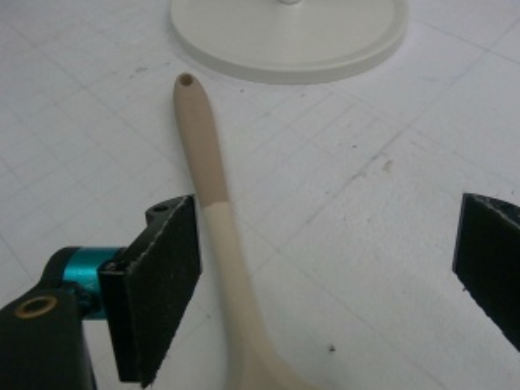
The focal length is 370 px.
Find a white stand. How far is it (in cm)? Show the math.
Pixel: (273, 41)
Opposite edges: (182, 41), (400, 41)
Span in the image = 400 - 182 = 218 px
Real span ≈ 17.1 cm
Distance = focal length · real span / span in the image = 370 · 17.1 / 218 = 29.0 cm
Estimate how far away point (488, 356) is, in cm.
16.3
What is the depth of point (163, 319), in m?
0.08
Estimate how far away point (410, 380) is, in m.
0.16
